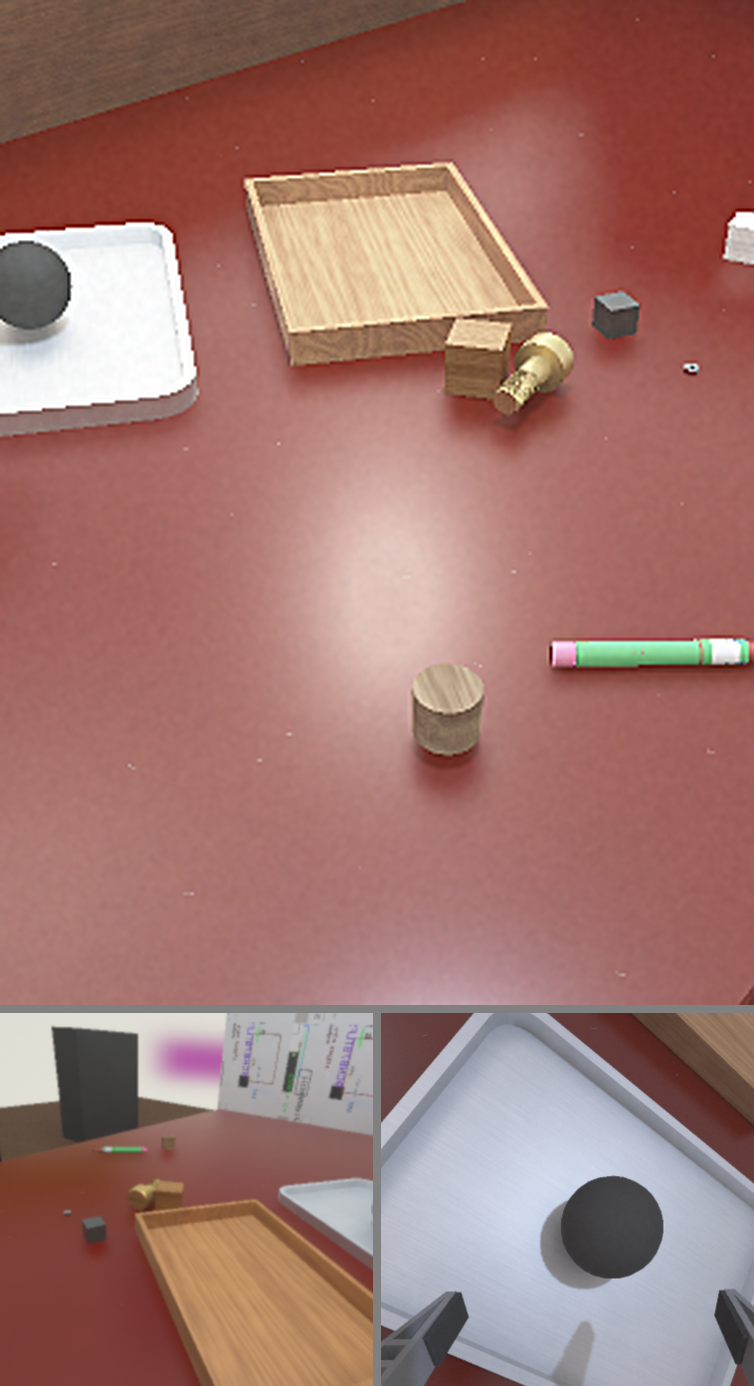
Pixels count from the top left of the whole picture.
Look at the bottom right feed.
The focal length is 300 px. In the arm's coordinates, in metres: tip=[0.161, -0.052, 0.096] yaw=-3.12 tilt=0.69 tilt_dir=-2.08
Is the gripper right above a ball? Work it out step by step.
Ball: at (612, 1227)
Spot straight below the gripper: (548, 1290)
Offset right in the image ~ 0.023 m
Offset up in the image ~ 0.038 m
Image right, in the arm's axes = (cos(yaw), sin(yaw)) = (cos(-3.12), sin(-3.12)) = (-1.000, -0.022)
Image up, in the arm's axes = (-sin(yaw), cos(yaw)) = (0.022, -1.000)
Move = offset right * image right + offset up * image up = 0.023 * (-1.000, -0.022) + 0.038 * (0.022, -1.000) = (-0.022, -0.039) m
Goal = tip + move = (0.161, -0.052) + (-0.022, -0.039) = (0.139, -0.091) m
Distance to move = sqrt((-0.022)**2 + (-0.039)**2) = 0.045 m
Lined up (within 0.02 m)? 0.045 >= 0.02, so no
